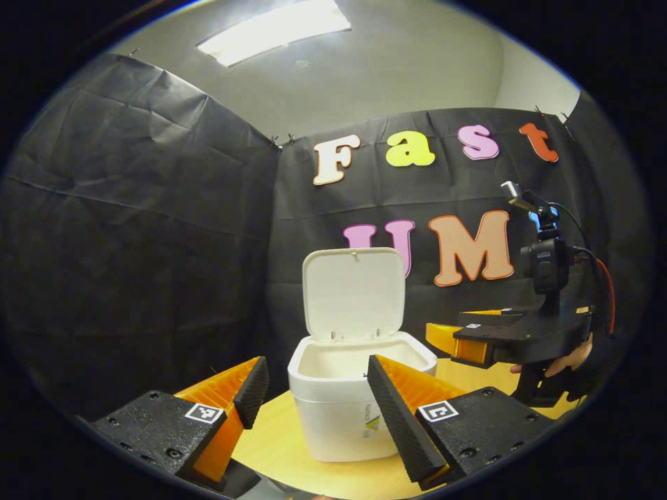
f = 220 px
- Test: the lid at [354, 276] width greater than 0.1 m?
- yes
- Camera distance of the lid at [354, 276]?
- 0.411 m
